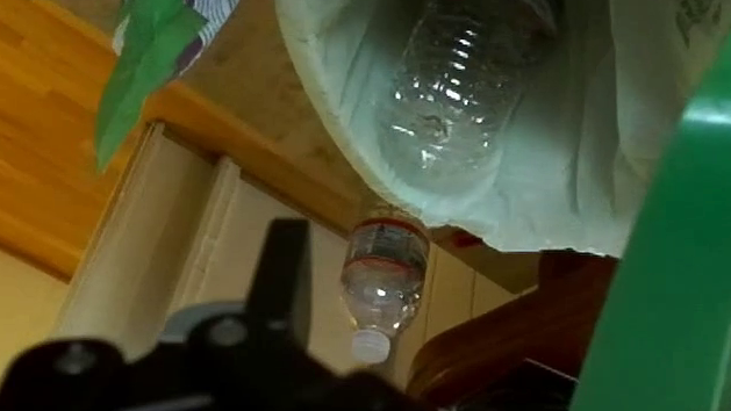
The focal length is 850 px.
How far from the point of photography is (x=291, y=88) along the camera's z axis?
2.319ft

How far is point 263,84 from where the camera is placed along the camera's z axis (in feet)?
2.325

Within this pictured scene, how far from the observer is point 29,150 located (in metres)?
2.480

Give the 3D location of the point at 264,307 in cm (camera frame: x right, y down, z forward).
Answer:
(-1.5, 1.5, 12.5)

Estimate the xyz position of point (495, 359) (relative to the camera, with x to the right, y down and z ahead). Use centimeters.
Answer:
(10.5, 12.3, 69.2)

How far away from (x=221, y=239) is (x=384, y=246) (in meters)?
1.653

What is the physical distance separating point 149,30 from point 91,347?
0.318 m

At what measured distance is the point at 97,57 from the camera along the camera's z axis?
2138 millimetres

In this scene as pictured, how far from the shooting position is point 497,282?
905mm

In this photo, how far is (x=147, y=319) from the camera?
6.741 ft

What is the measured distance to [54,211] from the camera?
270.5 centimetres

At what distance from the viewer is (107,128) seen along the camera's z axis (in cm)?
45.5

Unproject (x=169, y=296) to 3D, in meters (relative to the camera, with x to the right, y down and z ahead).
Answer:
(-0.483, 0.223, 2.119)

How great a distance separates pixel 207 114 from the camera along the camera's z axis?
2217 millimetres

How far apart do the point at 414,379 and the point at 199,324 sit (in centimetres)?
66.9
